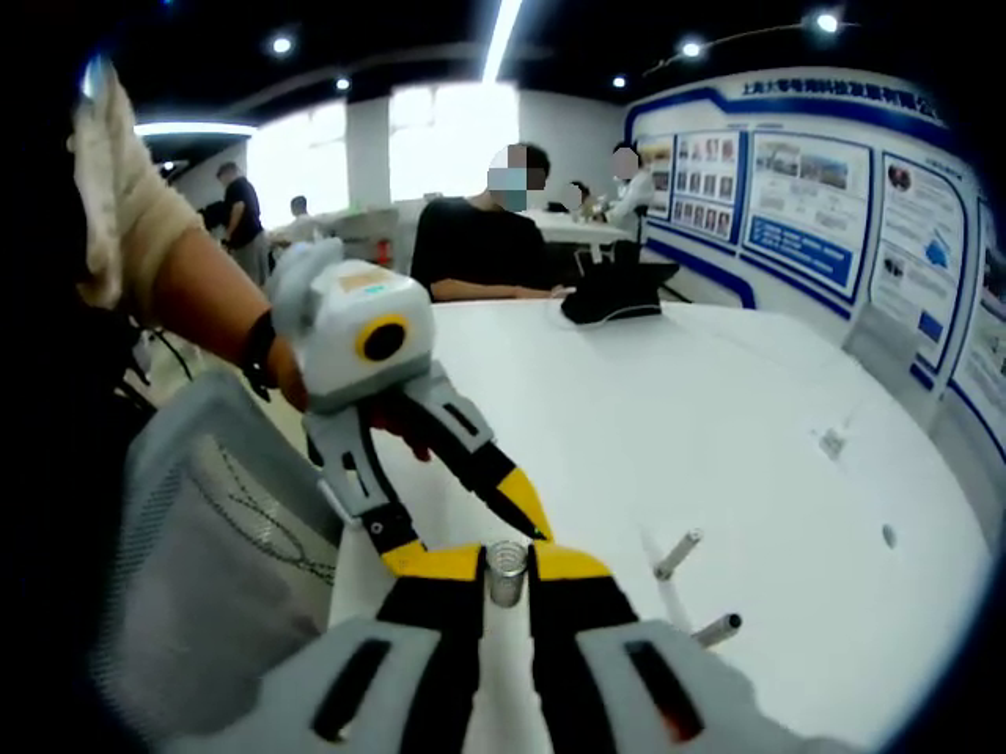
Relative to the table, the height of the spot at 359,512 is 0.10 metres.
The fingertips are 0.11 metres off the table.
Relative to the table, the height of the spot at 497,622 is 0.00 metres.
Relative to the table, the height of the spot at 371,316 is 0.18 metres.
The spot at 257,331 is 0.15 metres above the table.
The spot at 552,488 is 0.00 metres above the table.
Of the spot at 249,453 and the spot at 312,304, the spot at 249,453 is lower.
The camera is 0.23 metres above the table.
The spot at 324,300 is 0.19 metres above the table.
